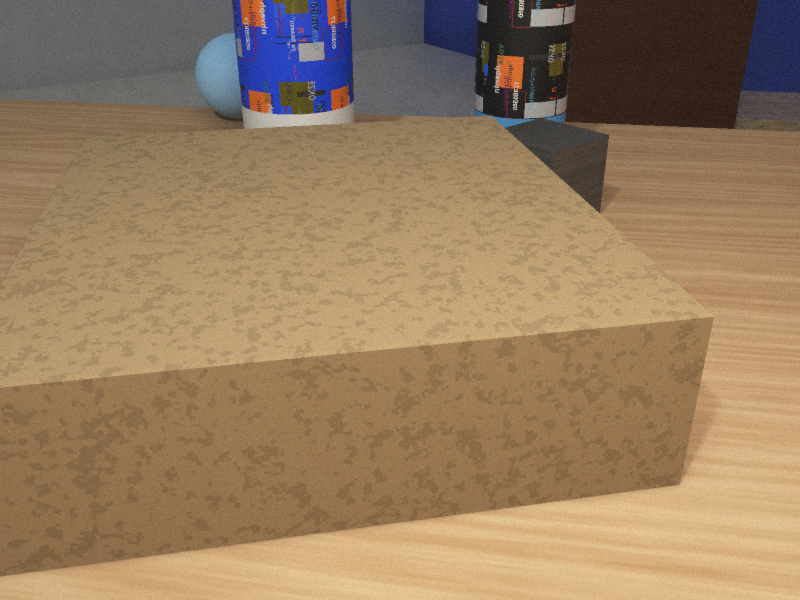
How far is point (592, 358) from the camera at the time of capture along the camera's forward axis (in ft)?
0.741

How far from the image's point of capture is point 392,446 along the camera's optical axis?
0.227m

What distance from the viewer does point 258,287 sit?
243mm

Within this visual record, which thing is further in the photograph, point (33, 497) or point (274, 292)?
point (274, 292)

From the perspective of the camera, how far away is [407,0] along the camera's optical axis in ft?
14.767

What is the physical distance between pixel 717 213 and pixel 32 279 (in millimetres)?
372

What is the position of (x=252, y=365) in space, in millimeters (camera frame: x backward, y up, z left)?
(-207, -17, 38)

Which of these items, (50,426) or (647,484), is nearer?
(50,426)

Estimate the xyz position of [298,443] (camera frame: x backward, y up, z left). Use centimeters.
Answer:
(-22.1, -4.0, 2.8)

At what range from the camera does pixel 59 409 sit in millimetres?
202

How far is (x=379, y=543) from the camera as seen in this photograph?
23.4 centimetres

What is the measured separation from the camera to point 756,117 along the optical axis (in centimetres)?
213.6

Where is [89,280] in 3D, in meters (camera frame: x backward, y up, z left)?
(-0.248, 0.006, 0.096)

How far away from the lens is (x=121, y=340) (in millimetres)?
215

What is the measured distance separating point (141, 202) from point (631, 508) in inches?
8.20

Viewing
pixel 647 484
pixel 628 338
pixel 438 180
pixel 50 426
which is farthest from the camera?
pixel 438 180

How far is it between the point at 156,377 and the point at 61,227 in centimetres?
11.1

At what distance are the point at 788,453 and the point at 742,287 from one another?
12.8cm

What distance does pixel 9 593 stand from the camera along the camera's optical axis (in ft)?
0.716

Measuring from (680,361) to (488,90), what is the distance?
1.015 ft

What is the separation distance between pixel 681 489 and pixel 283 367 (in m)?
0.135

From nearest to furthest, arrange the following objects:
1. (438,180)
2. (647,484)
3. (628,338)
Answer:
(628,338), (647,484), (438,180)

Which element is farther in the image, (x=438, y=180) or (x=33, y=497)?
(x=438, y=180)
